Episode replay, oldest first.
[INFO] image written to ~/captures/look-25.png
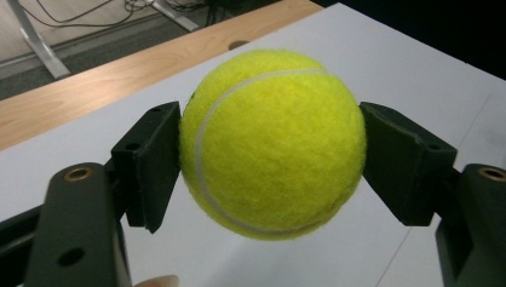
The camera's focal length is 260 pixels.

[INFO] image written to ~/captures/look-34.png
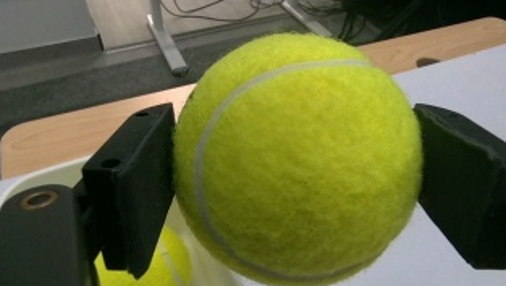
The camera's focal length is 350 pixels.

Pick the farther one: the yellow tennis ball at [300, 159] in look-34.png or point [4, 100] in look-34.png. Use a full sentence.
Between the yellow tennis ball at [300, 159] in look-34.png and point [4, 100] in look-34.png, the more distant from the lens is point [4, 100] in look-34.png.

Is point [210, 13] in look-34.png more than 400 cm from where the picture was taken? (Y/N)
N.

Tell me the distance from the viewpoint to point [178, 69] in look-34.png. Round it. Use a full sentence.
In camera coordinates, point [178, 69] in look-34.png has a depth of 159 cm.

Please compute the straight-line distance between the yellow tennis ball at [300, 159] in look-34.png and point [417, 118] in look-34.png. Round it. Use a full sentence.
Measured point to point, the yellow tennis ball at [300, 159] in look-34.png and point [417, 118] in look-34.png are 5 cm apart.

